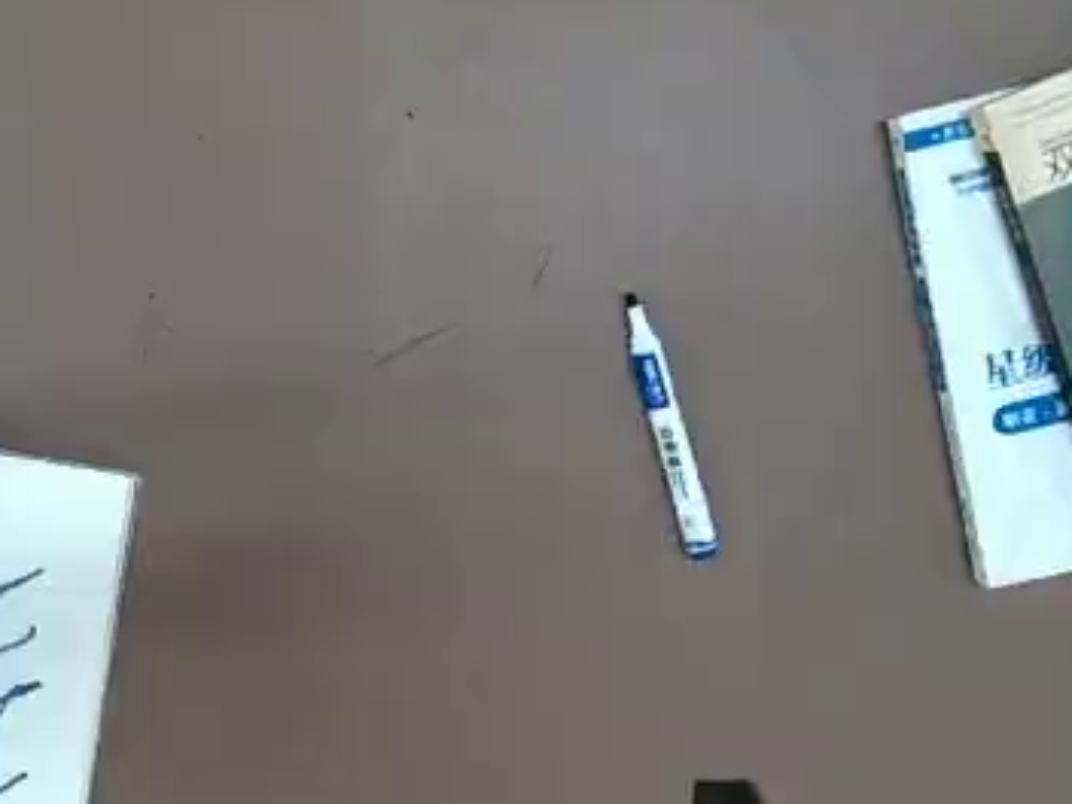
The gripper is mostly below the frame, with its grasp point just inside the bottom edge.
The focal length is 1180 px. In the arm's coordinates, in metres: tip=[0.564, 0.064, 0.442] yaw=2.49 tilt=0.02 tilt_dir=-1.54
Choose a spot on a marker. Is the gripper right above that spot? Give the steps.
Marker: at (644, 348)
Where the gripper would land: (419, 400)
Error right in the image ≈ 0.110 m
Error up in the image ≈ 0.026 m
Image right, in the arm's axes = (cos(yaw), sin(yaw)) = (cos(2.49), sin(2.49)) = (-0.795, 0.606)
Image up, in the arm's axes = (-sin(yaw), cos(yaw)) = (-0.606, -0.795)
Move = error right × image right + error up × image up = 0.110 × (-0.795, 0.606) + 0.026 × (-0.606, -0.795) = (-0.103, 0.046) m
Goal = tip + move = (0.564, 0.064) + (-0.103, 0.046) = (0.461, 0.110) m
Length of the move = √((-0.103)² + 0.046²) = 0.113 m
Lined up (within 0.02 m)? 0.113 ≥ 0.02, so no
